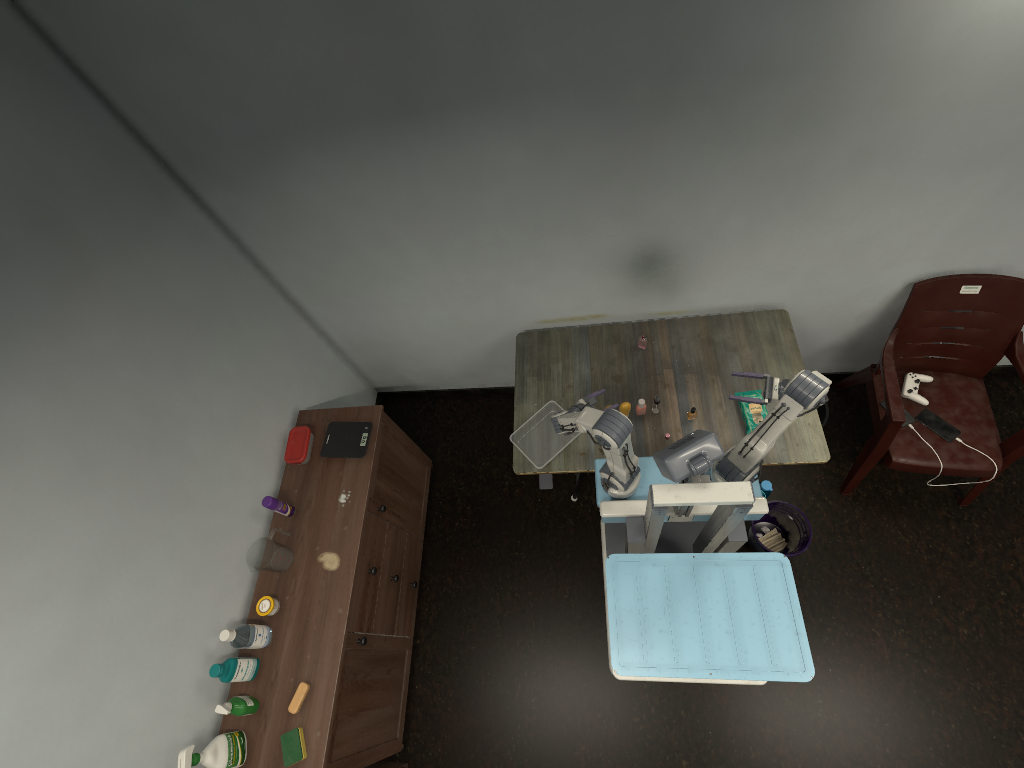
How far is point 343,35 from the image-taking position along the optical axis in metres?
1.319

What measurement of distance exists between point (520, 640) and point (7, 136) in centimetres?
257.7

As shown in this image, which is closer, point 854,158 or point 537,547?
point 854,158

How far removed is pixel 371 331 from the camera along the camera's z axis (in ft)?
8.462

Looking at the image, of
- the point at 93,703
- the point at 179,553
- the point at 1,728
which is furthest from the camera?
the point at 179,553

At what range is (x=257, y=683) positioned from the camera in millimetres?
1812

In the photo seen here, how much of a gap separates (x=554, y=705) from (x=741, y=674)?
131.2 centimetres

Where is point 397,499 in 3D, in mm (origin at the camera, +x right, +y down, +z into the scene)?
(-555, 560, 2417)

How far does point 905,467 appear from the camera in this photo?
2.124 meters

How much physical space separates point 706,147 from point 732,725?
2.291m

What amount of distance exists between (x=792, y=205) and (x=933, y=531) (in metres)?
1.739

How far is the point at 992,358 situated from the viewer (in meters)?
2.115

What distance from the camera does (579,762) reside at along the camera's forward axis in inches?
85.29

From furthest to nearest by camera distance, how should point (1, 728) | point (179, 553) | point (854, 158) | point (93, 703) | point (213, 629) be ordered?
1. point (213, 629)
2. point (179, 553)
3. point (854, 158)
4. point (93, 703)
5. point (1, 728)

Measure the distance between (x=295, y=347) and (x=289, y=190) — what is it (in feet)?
2.703

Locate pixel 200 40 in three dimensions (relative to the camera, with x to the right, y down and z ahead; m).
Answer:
(-0.843, -0.930, 1.349)

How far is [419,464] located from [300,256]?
1225 mm

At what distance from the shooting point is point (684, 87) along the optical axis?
139.1 centimetres

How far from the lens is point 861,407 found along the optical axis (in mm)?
2645

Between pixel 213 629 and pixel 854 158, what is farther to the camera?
pixel 213 629

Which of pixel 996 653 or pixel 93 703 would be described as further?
pixel 996 653

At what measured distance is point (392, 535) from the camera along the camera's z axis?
2316mm

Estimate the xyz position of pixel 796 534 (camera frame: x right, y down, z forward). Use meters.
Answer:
(1.312, 0.694, 2.298)
